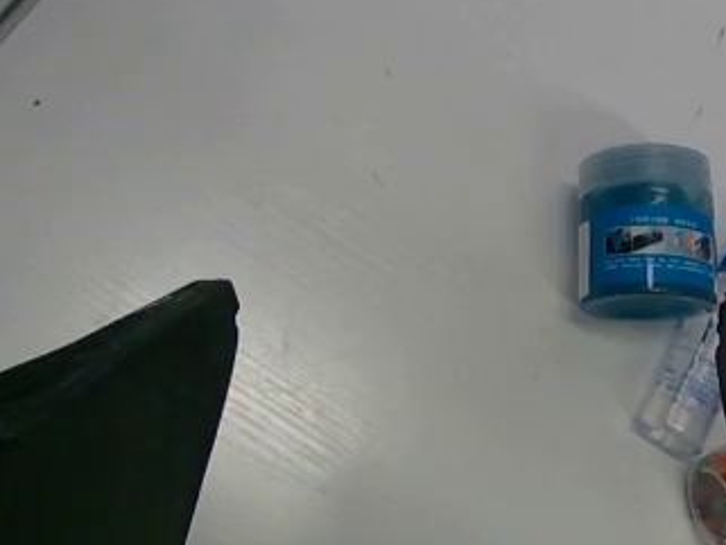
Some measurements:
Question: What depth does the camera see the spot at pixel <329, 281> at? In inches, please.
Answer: I'd estimate 16.1 inches.

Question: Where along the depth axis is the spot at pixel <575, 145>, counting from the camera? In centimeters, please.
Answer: 44.2 centimeters or so.

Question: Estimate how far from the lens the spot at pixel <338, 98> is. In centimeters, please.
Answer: It's roughly 43.1 centimeters from the lens.

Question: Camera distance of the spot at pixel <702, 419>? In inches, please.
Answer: 15.4 inches from the camera.

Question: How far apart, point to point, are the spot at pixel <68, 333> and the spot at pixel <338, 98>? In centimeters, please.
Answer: That's roughly 15.8 centimeters.

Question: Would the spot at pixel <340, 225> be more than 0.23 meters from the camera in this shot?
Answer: yes

